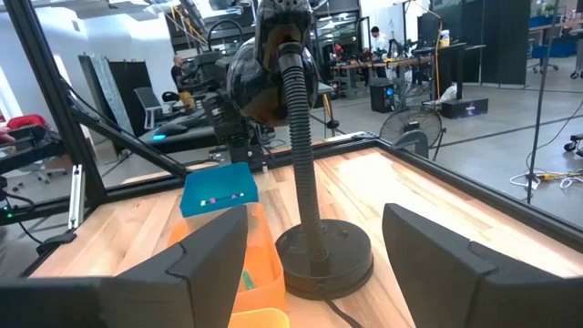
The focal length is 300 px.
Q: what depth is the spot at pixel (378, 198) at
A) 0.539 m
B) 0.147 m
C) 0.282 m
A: A
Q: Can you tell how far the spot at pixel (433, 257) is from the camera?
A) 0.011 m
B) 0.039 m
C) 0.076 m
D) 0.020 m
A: C
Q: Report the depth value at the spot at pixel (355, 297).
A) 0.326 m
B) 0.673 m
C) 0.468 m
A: A
